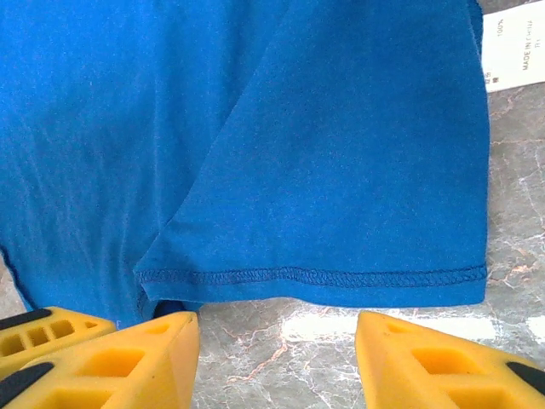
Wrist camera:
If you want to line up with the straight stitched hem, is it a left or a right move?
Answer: right
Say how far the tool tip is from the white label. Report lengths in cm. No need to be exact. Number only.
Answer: 14
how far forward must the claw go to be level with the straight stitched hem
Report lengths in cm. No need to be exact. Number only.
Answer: 7
